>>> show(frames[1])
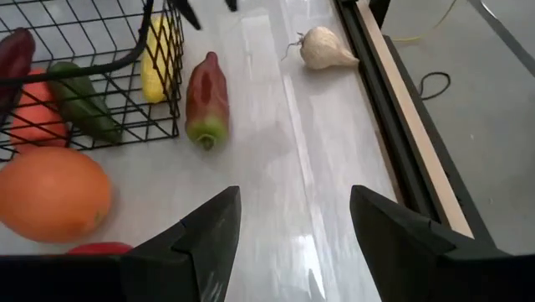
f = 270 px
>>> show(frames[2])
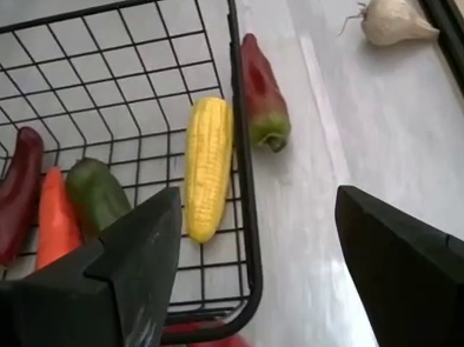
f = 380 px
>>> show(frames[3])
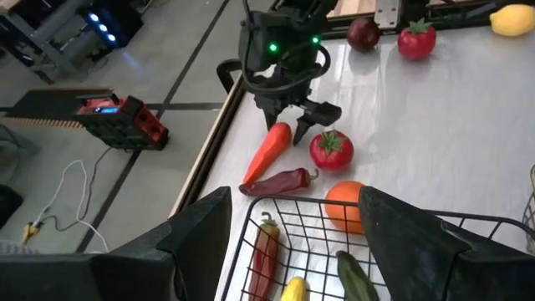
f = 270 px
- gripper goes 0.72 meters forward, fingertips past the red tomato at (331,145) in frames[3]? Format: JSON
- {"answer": true}
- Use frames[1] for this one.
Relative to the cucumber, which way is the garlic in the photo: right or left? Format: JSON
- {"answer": "right"}
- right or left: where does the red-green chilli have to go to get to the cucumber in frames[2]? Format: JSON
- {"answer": "left"}
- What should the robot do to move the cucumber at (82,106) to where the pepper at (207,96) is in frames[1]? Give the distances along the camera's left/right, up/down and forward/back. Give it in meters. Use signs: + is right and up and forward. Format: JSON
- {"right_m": 0.121, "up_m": 0.010, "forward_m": 0.005}
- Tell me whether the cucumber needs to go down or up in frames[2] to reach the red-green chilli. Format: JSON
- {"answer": "up"}
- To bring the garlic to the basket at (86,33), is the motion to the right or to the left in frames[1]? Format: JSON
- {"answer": "left"}
